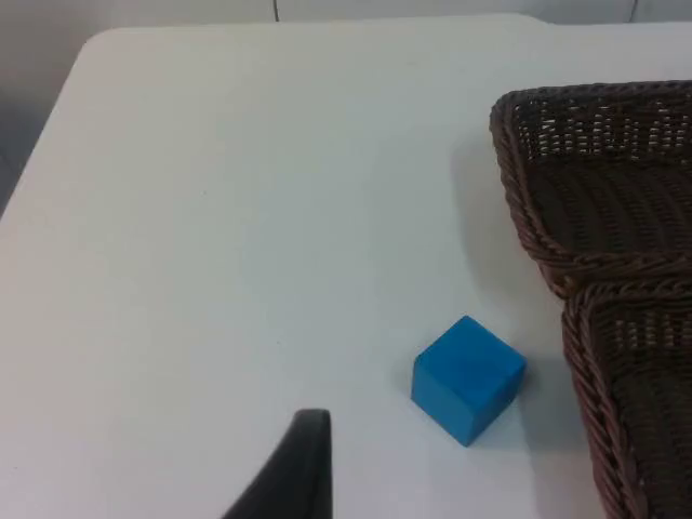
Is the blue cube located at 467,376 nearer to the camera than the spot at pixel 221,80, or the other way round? The blue cube located at 467,376.
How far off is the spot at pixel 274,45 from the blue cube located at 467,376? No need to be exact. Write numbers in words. Forty-seven centimetres.
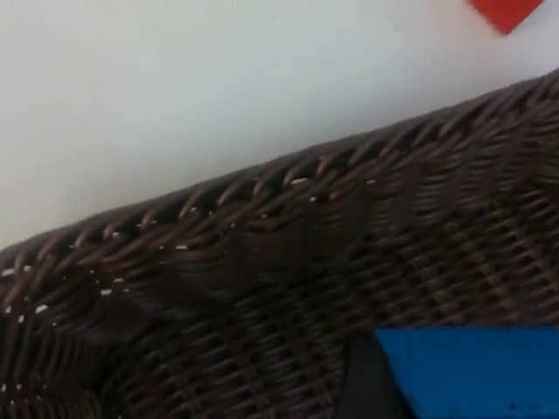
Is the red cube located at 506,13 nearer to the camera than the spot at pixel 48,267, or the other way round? The spot at pixel 48,267.
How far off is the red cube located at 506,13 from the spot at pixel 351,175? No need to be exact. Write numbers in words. Sixteen centimetres.
